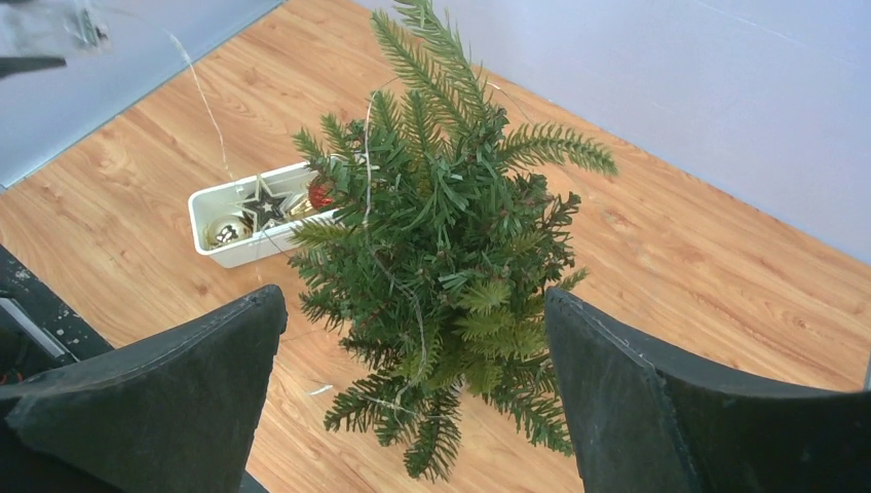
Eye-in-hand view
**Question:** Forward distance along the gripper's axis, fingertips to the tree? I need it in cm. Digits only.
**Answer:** 4.9

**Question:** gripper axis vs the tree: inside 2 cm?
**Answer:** No

